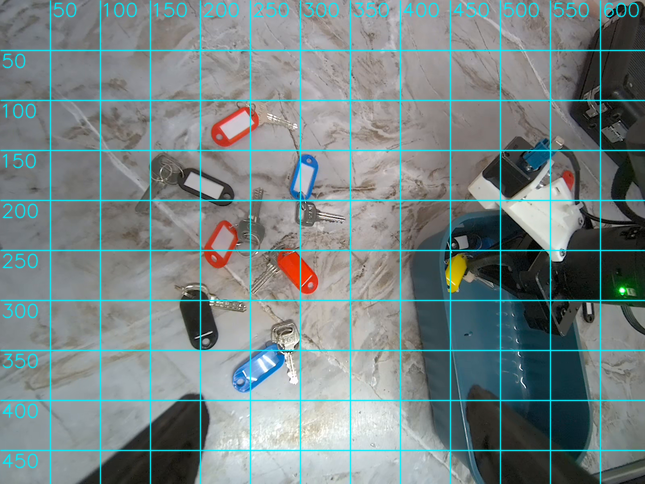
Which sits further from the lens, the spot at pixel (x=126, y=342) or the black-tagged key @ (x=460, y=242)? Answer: the black-tagged key @ (x=460, y=242)
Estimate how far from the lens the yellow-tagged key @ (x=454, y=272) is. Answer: 29.4 cm
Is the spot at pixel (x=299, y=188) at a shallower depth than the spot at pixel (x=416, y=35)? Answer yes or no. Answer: yes
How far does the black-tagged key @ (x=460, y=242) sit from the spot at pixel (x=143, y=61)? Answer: 36.0 cm
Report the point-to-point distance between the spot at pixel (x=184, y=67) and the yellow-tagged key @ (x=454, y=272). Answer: 33.5 cm
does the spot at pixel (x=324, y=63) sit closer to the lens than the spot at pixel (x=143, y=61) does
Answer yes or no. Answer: no
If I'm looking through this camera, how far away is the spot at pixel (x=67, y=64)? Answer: 24.4 cm
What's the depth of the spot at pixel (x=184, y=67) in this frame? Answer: 27.0 cm
